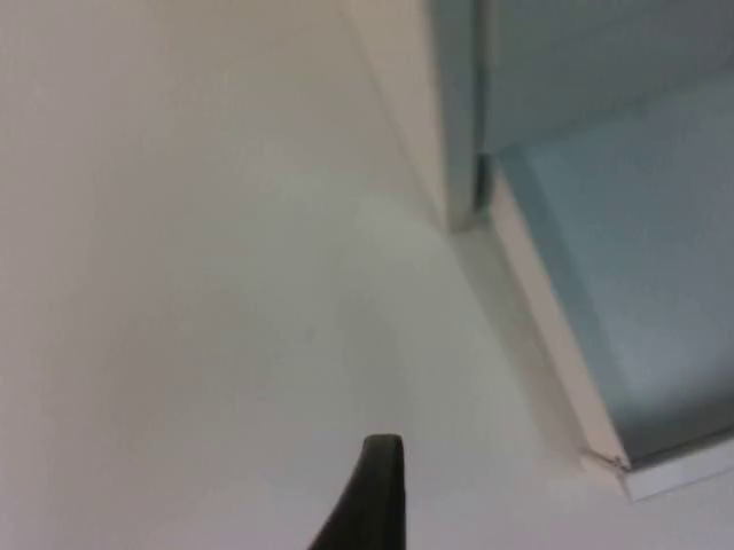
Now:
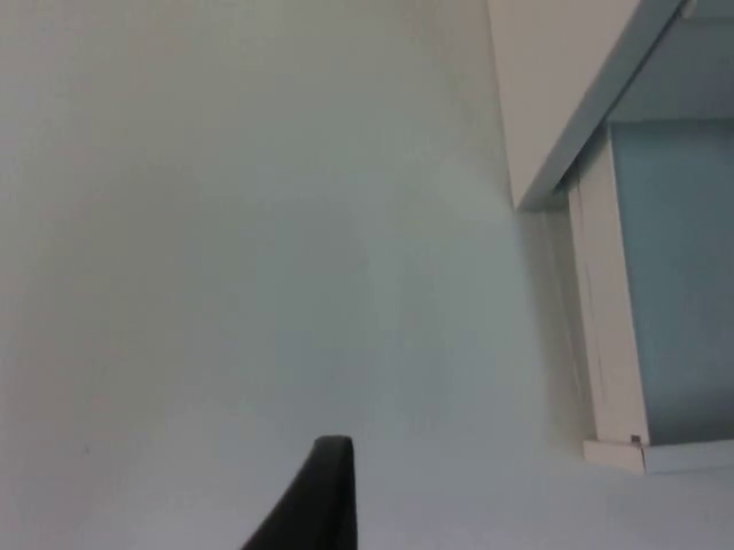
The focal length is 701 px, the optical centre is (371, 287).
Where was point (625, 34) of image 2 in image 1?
[454, 89]
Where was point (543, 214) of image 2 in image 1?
[476, 230]
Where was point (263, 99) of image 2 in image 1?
[168, 195]
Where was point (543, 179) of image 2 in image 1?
[457, 206]
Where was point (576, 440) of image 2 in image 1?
[569, 457]
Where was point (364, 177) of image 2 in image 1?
[288, 245]
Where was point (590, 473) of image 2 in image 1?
[591, 487]
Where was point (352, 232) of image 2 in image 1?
[291, 305]
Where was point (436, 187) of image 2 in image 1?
[362, 233]
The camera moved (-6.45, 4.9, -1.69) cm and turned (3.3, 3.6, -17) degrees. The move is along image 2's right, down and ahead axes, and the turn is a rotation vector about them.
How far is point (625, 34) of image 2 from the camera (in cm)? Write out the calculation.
Match in image 1: (454, 89)
Lens distortion: small
Without the rotation = (454, 89) rotated by (-3.3, -3.6, 17) degrees = (457, 158)
Parallax in x = 457 - 625 = -168 px
Pixels from centre = 457 - 371 = 86 px
Depth = (focal length × move right - pixels from centre × move ahead) / parallax = (701 × (-6.45) - 86 × (-1.69)) / (-168) = (-4521.45 - (-145.34)) / (-168) = -4376.11 / (-168) = 26.0 cm
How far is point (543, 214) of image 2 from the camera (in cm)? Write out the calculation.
Match in image 1: (476, 230)
Lens distortion: small
Without the rotation = (476, 230) rotated by (-3.3, -3.6, 17) degrees = (438, 297)
Parallax in x = 438 - 543 = -105 px
Pixels from centre = 438 - 371 = 67 px
Depth = (focal length × move right - pixels from centre × move ahead) / parallax = (701 × (-6.45) - 67 × (-1.69)) / (-105) = (-4521.45 - (-113.23)) / (-105) = -4408.22 / (-105) = 42.0 cm
